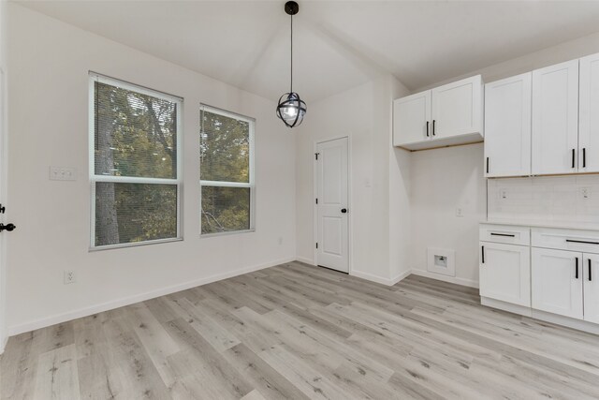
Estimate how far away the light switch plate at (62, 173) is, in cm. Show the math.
Opposite edges: (49, 173), (76, 174)
Real size ≈ 25.8 cm
Size in pixels = √((76 - 49)² + (174 - 173)²) = 27 px
Focal length ≈ 250 px
Distance from the camera = focal length · real size / size in pixels = 250 · 25.8 / 27 = 238.9 cm
